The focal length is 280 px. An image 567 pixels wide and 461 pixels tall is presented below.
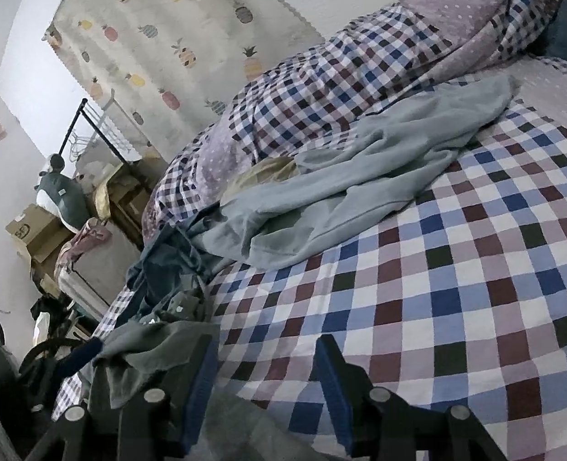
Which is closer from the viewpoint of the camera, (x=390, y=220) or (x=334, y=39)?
(x=390, y=220)

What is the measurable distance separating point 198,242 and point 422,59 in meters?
0.651

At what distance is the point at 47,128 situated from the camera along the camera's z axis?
1.520m

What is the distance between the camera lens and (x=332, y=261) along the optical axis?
316 millimetres

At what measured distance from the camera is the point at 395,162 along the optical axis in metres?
0.339

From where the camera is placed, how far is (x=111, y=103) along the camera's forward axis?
1327 millimetres

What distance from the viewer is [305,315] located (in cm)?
27.0

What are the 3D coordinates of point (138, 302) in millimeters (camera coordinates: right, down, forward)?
(-312, 148, 532)

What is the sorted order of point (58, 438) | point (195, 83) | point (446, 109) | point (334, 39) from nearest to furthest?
1. point (58, 438)
2. point (446, 109)
3. point (334, 39)
4. point (195, 83)

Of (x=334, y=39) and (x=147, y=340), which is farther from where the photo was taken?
(x=334, y=39)

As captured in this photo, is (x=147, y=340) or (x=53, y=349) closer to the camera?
(x=147, y=340)

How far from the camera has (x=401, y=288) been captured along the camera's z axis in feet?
0.735

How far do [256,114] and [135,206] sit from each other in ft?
3.257

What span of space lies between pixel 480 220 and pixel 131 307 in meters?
0.641

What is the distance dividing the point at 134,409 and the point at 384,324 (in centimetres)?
19.4

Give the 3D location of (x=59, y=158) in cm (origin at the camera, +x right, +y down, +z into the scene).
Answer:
(-140.9, -52.5, 133.6)

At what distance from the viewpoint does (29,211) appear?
4.137 ft

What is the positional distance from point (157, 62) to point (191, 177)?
82.1cm

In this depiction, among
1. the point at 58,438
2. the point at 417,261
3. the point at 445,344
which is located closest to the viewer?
the point at 58,438

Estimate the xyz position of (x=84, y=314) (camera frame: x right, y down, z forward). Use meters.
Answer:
(-1.228, 0.481, 1.359)

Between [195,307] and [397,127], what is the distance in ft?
1.232

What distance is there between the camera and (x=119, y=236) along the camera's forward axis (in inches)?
51.48

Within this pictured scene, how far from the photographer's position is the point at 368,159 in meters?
0.366
